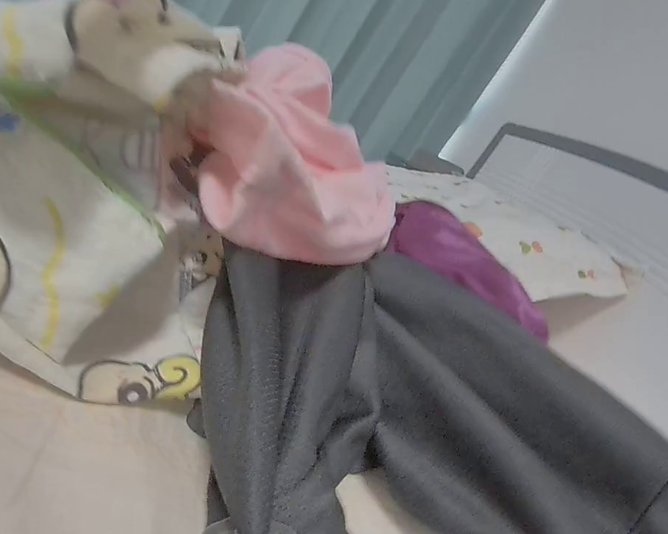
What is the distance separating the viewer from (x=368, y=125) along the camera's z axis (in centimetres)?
150.2

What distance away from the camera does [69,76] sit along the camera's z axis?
0.228 ft

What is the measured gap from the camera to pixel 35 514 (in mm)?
56

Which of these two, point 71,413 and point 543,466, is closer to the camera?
point 71,413

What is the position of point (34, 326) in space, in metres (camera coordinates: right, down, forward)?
(-0.079, 0.014, 0.081)

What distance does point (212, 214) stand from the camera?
0.389 feet

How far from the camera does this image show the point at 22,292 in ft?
0.262

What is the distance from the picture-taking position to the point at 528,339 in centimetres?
15.9

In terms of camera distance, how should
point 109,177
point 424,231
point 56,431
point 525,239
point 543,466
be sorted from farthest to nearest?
1. point 525,239
2. point 424,231
3. point 543,466
4. point 109,177
5. point 56,431

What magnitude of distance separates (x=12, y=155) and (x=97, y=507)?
0.320 feet

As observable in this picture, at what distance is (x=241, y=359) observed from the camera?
105 mm

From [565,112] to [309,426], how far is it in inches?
48.62

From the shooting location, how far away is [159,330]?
4.31 inches

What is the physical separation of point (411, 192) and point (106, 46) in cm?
83.0

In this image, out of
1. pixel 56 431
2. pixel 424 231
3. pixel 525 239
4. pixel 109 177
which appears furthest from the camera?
pixel 525 239

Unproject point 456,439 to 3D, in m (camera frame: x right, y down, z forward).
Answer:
(0.047, 0.061, 0.130)

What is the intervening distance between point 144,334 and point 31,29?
0.088 metres

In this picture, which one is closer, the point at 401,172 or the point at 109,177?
the point at 109,177

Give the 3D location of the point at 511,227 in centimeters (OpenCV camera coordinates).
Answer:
(31.0, -7.4, 66.7)

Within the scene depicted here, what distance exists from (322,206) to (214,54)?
0.212 ft

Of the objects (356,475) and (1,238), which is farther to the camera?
(356,475)

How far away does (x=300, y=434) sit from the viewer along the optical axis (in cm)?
10.2

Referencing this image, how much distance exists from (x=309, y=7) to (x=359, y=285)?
4.668 ft
